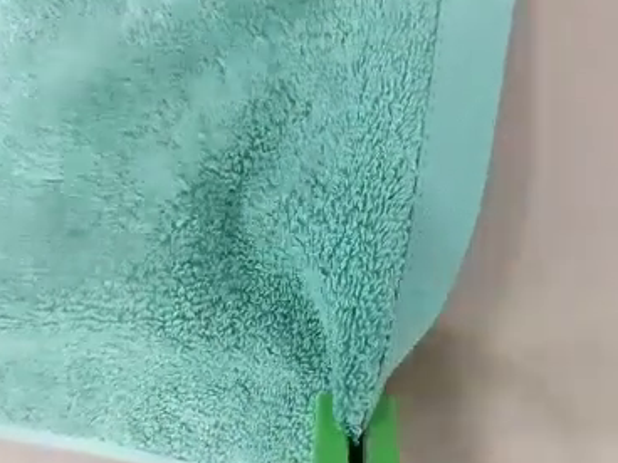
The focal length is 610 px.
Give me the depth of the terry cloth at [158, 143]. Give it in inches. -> 6.1 inches
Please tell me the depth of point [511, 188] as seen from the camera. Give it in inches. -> 6.0 inches
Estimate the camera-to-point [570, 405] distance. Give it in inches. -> 6.5 inches
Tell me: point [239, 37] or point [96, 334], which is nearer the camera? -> point [239, 37]
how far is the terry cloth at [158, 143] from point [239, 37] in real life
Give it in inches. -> 1.4 inches
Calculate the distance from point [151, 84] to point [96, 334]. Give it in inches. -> 3.0 inches
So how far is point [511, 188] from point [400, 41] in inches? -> 1.9 inches
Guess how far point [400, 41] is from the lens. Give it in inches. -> 5.3 inches
